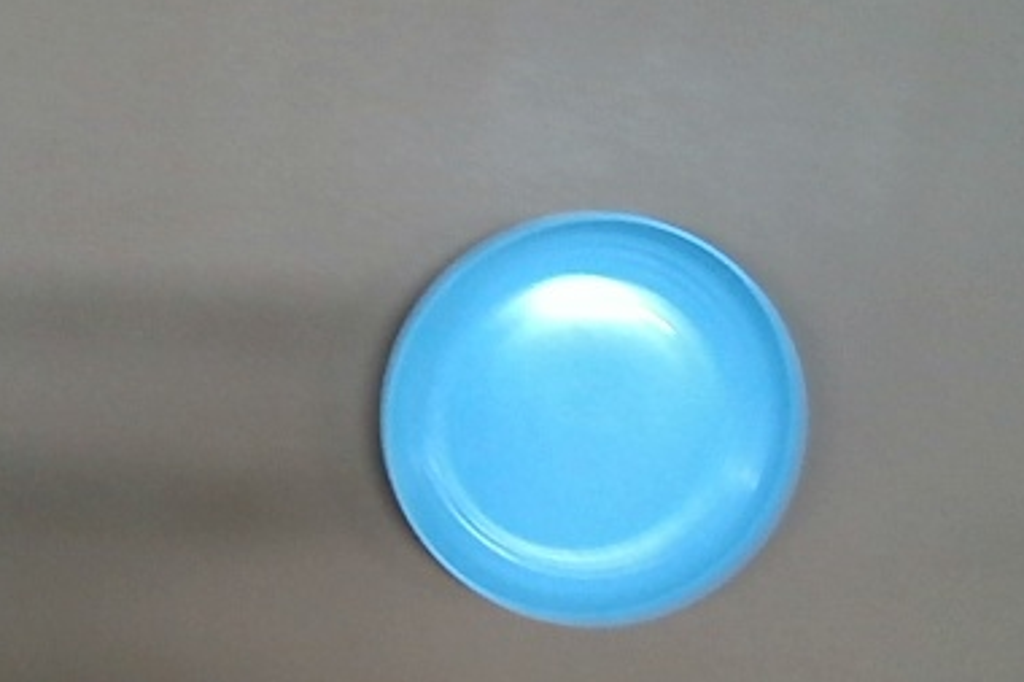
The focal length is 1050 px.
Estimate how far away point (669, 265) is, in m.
0.493
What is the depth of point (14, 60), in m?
0.500
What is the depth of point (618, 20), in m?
0.488
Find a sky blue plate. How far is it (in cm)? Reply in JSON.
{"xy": [591, 403], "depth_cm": 50.9}
